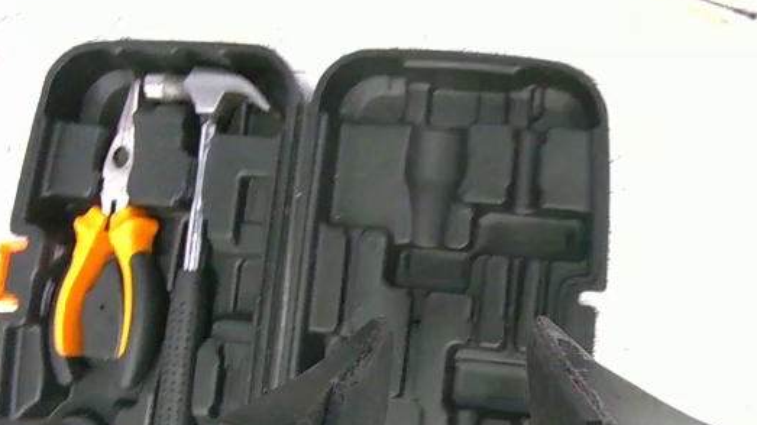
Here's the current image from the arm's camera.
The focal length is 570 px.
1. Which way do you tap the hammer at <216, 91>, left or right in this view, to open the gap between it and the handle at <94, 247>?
right
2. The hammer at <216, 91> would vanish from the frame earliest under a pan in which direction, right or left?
right
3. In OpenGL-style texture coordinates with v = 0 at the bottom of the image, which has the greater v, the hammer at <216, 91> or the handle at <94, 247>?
the hammer
